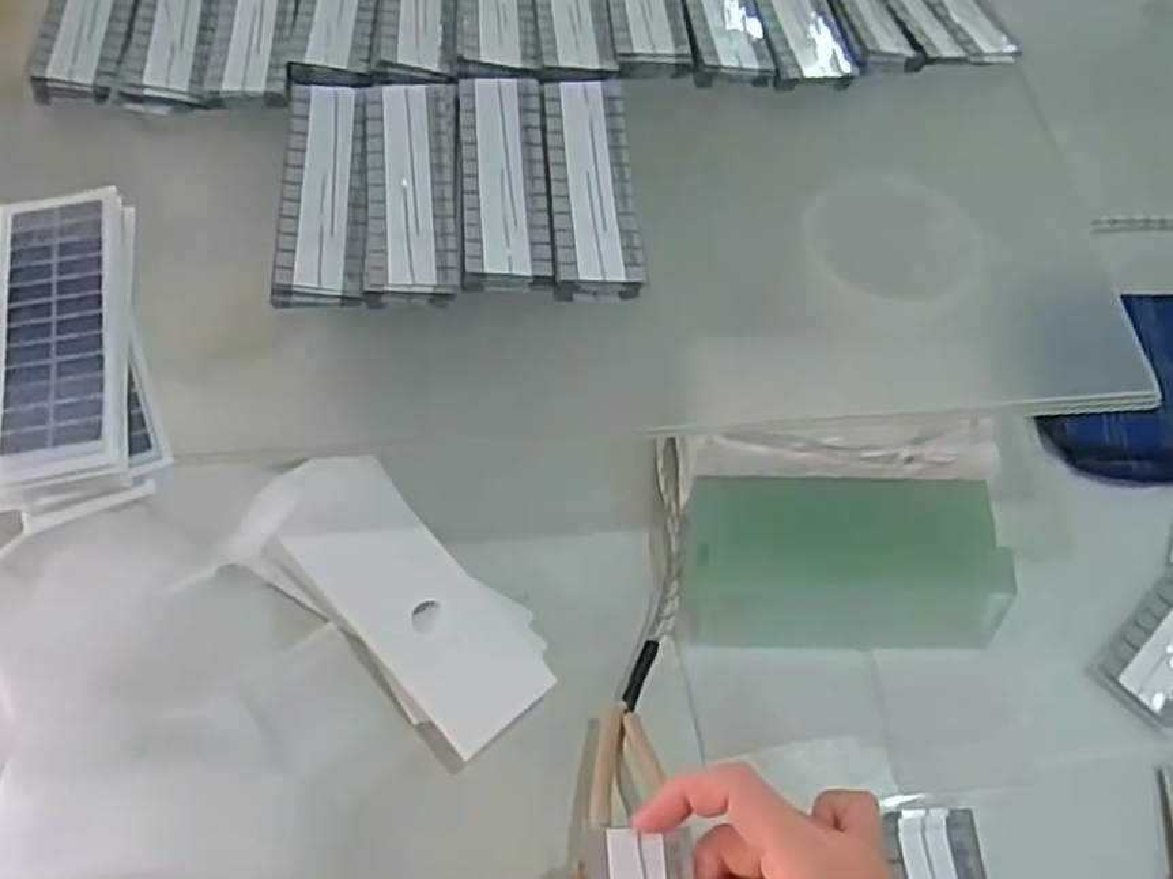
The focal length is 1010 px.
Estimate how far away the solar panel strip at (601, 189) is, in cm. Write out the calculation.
Opposite edges: (587, 80), (602, 296)
Actual size: about 10.4 cm
Size in the image = sqrt((602 - 587)^2 + (296 - 80)^2) = 217 px
Depth = focal length * actual size / size in the image = 1010 * 10.4 / 217 = 48.4 cm
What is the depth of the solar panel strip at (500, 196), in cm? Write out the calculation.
Opposite edges: (502, 78), (508, 289)
Actual size: about 10.1 cm
Size in the image = sqrt((508 - 502)^2 + (289 - 78)^2) = 211 px
Depth = focal length * actual size / size in the image = 1010 * 10.1 / 211 = 48.3 cm
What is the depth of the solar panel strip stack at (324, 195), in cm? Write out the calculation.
Opposite edges: (326, 86), (316, 305)
Actual size: about 10.4 cm
Size in the image = sqrt((326 - 316)^2 + (305 - 86)^2) = 219 px
Depth = focal length * actual size / size in the image = 1010 * 10.4 / 219 = 48.0 cm
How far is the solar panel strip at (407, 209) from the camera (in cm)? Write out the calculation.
Opposite edges: (411, 85), (411, 301)
Actual size: about 10.3 cm
Size in the image = 301 - 85 = 216 px
Depth = focal length * actual size / size in the image = 1010 * 10.3 / 216 = 48.2 cm
